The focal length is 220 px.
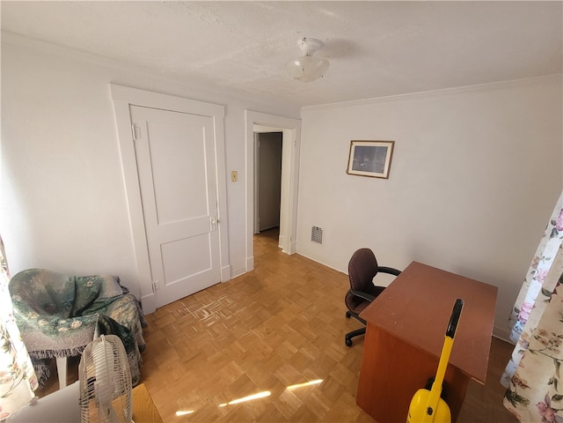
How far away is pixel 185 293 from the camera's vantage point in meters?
2.59

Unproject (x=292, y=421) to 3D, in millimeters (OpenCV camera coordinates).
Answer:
(71, 1358, 1432)

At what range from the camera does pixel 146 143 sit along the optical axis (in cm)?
202

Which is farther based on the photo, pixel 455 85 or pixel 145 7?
pixel 455 85

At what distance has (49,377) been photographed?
1.63 m

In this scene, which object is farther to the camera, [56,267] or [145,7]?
[56,267]

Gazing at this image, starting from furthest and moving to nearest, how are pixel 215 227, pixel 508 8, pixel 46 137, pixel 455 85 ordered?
pixel 215 227 > pixel 455 85 > pixel 46 137 > pixel 508 8

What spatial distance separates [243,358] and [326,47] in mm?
2372

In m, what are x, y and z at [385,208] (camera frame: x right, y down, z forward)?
(1.26, -0.04, 2.67)

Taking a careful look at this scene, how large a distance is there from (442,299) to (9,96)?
3202 mm

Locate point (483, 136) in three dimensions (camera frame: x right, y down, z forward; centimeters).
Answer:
(181, -67, 198)

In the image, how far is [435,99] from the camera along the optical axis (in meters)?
2.17

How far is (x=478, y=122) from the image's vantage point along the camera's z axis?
1.99m

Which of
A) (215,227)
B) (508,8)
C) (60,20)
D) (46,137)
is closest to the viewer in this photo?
(508,8)

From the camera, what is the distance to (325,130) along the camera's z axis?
10.2ft

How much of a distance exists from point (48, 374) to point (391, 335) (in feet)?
7.81

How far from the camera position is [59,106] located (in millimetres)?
1603

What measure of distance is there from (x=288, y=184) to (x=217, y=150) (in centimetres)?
138

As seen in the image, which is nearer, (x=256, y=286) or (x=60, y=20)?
(x=60, y=20)

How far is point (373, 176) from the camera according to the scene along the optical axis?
8.91 feet

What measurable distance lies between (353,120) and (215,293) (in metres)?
2.75

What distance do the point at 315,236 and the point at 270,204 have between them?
1.65 metres

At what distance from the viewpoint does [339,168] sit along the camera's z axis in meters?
3.04
